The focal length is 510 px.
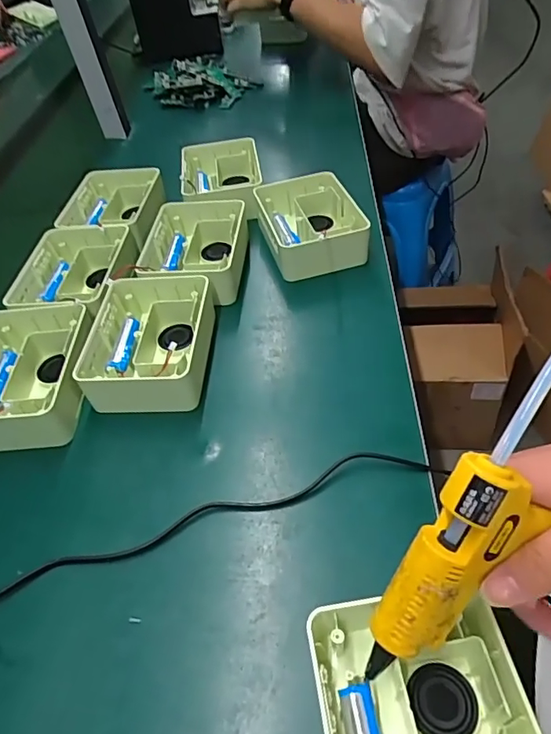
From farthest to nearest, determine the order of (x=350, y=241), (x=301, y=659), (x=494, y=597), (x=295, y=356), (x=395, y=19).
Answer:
(x=395, y=19) → (x=350, y=241) → (x=295, y=356) → (x=301, y=659) → (x=494, y=597)

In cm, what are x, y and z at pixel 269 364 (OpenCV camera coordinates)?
(-0.6, -0.3, 49.4)

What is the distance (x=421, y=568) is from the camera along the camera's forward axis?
258 mm

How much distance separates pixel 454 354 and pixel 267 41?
83.4 centimetres

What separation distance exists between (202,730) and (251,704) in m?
0.031

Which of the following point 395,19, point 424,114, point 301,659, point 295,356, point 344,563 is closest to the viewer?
point 301,659

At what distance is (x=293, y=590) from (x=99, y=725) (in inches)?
5.55

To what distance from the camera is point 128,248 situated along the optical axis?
0.625m

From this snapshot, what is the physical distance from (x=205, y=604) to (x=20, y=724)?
127 millimetres

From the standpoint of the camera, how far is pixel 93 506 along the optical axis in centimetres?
41.2

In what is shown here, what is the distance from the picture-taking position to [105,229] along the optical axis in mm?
606

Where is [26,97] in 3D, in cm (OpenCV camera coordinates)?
(-59.3, -64.2, 120.8)

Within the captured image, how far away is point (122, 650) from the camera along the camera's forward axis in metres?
0.332

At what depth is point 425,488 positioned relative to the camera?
1.275ft

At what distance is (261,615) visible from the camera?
13.39 inches

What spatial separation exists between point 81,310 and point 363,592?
36.7 centimetres

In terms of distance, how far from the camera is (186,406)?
459mm

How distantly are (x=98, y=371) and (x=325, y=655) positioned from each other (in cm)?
30.8

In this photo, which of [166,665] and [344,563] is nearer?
[166,665]

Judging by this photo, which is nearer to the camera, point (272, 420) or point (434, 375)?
point (272, 420)

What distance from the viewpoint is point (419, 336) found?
3.613ft

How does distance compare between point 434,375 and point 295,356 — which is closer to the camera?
point 295,356

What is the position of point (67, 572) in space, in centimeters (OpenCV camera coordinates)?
(-15.2, 14.9, 37.0)
